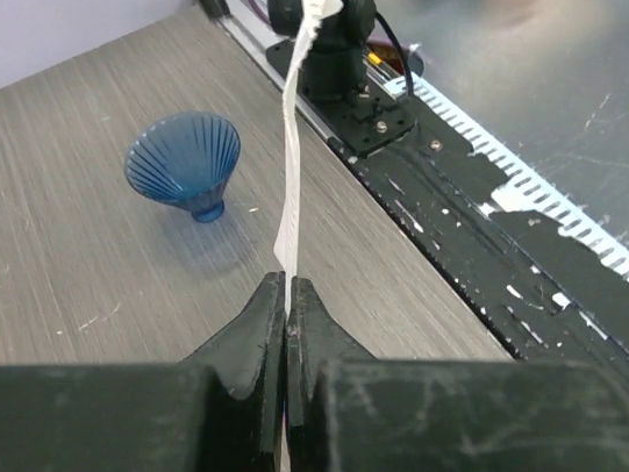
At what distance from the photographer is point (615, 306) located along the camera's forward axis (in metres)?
0.376

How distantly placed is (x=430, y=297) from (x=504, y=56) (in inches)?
11.78

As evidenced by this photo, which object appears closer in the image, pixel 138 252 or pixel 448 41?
pixel 138 252

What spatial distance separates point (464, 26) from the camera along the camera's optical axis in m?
0.574

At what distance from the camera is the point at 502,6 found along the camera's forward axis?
0.587 metres

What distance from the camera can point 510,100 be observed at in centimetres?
50.3

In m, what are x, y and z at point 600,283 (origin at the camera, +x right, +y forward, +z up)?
(0.216, 0.387, -0.036)

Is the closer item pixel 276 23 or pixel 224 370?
pixel 224 370

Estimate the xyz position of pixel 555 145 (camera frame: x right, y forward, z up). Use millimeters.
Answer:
(220, 466, 83)

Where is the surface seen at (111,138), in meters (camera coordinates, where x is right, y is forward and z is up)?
(-0.221, 0.534, 0.105)

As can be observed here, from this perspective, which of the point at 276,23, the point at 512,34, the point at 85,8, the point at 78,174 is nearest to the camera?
the point at 276,23

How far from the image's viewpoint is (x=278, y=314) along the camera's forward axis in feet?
0.365

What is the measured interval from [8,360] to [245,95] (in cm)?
34.5

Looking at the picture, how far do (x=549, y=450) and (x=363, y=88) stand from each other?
20.20 inches

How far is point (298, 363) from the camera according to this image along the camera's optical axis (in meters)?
0.084

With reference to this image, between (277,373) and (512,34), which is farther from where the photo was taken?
(512,34)

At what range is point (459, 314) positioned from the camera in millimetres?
388

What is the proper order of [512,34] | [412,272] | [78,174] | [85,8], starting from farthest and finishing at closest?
[85,8]
[512,34]
[78,174]
[412,272]

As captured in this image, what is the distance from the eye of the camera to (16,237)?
470mm

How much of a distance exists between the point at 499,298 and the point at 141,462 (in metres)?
0.393

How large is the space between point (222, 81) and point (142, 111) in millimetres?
96

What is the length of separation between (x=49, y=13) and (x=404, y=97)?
0.450m

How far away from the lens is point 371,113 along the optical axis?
1.612ft
